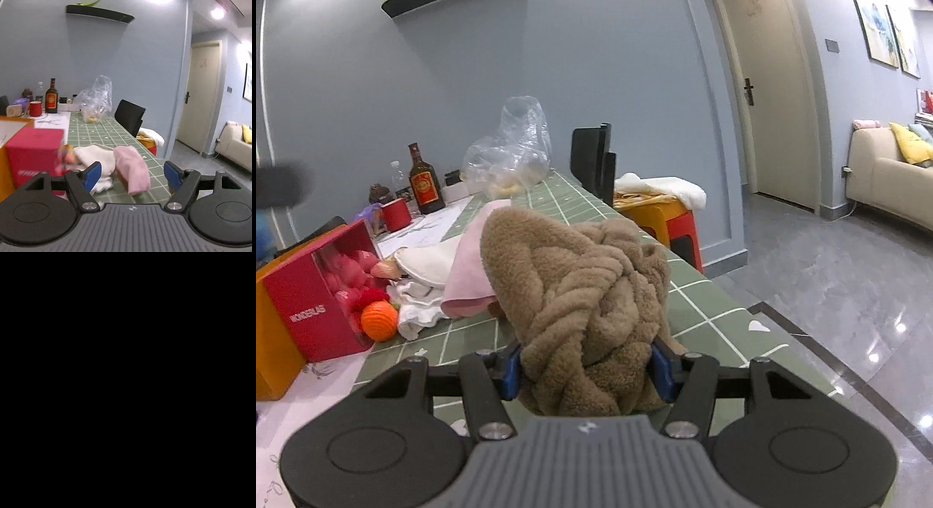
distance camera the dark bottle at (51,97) 89.5 cm
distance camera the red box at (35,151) 21.8 cm
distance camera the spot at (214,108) 210.2 cm
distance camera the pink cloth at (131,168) 29.2 cm
